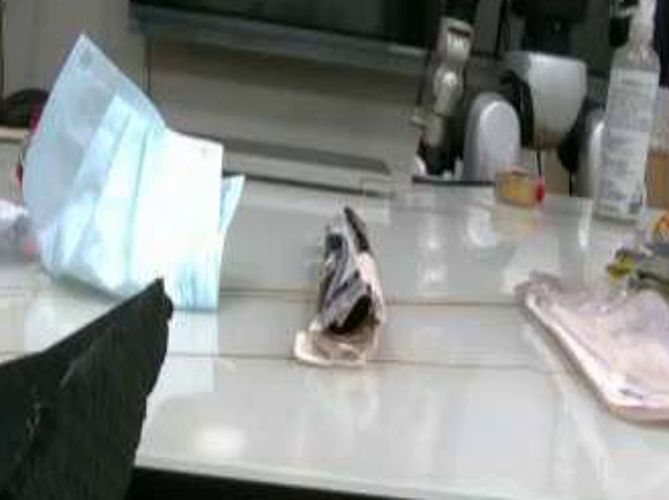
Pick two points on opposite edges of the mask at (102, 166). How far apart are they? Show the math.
Actual size ≈ 11.4 cm
Endpoints: (28, 151), (239, 195)
Apparent size = √((239 − 28)² + (195 − 151)²) = 216 px
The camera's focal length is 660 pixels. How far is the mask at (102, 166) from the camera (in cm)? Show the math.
Distance = focal length × actual size ÷ apparent size = 660 × 11.4 ÷ 216 = 34.8 cm
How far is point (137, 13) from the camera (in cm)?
238.8
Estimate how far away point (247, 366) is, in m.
0.291
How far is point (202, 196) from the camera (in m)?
0.364
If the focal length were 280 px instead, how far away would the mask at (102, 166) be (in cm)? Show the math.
Distance = focal length × actual size ÷ apparent size = 280 × 11.4 ÷ 216 = 14.8 cm
